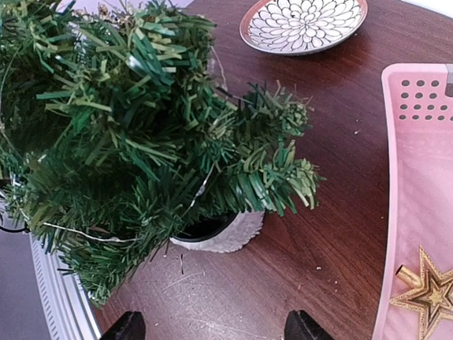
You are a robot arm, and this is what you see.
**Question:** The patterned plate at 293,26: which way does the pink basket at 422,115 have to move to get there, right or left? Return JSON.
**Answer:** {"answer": "left"}

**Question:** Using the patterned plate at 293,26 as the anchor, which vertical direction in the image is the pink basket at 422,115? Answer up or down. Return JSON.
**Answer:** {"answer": "down"}

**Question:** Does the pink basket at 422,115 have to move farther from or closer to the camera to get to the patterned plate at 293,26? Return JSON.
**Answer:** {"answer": "farther"}

